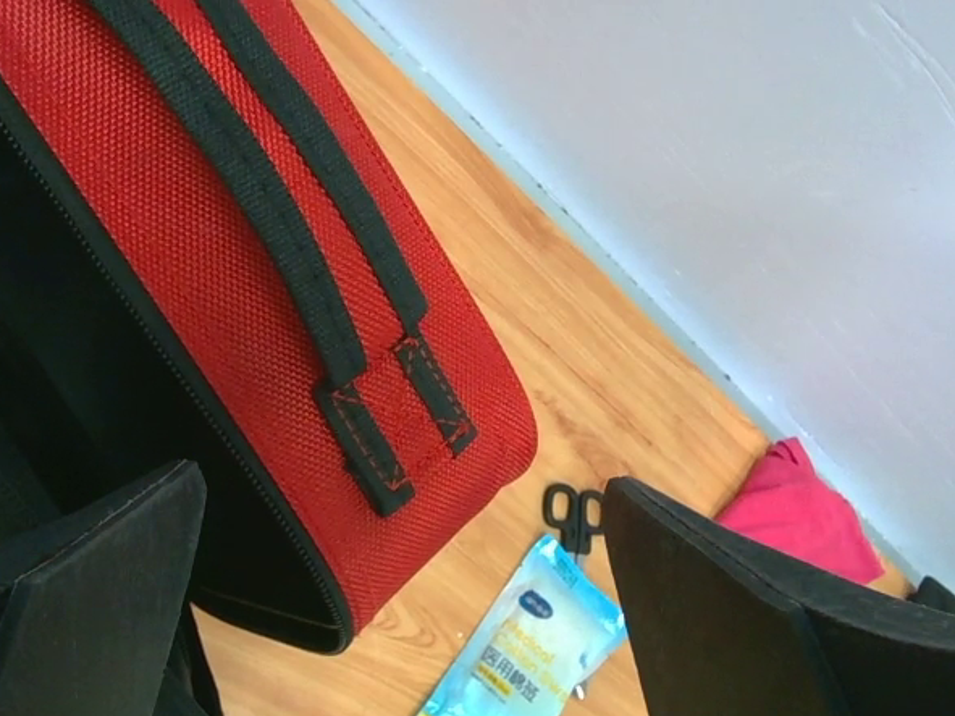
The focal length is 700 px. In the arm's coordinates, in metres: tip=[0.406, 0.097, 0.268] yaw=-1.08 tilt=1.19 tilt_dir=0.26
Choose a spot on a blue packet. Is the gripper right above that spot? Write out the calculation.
Blue packet: pixel (548, 634)
Where the gripper would land: (341, 494)
Offset right in the picture ≈ 0.250 m
Offset up in the picture ≈ -0.053 m
Picture right, in the arm's axes = (cos(yaw), sin(yaw)) = (cos(-1.08), sin(-1.08)) = (0.471, -0.882)
Picture up, in the arm's axes = (-sin(yaw), cos(yaw)) = (0.882, 0.471)
Move = offset right * picture right + offset up * picture up = 0.250 * (0.471, -0.882) + (-0.053) * (0.882, 0.471) = (0.071, -0.245) m
Goal = tip + move = (0.406, 0.097) + (0.071, -0.245) = (0.477, -0.148) m
Distance to move = sqrt(0.071^2 + (-0.245)^2) = 0.255 m
Lined up (within 0.02 m)? 0.255 >= 0.02, so no
